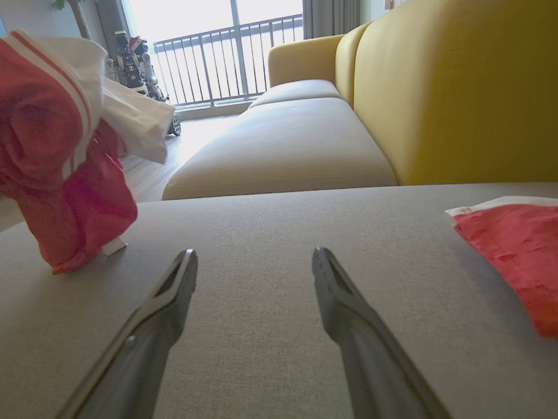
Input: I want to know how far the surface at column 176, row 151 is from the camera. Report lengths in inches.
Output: Close to 98.9 in.
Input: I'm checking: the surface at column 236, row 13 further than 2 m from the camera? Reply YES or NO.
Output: YES.
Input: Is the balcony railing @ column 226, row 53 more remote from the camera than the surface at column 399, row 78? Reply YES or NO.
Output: YES.
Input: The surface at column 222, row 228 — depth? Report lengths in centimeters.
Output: 36.5 cm.
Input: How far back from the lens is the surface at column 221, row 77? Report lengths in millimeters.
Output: About 3953 mm from the camera.
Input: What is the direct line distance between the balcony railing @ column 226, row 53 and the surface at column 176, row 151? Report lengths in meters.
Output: About 2.018 m apart.
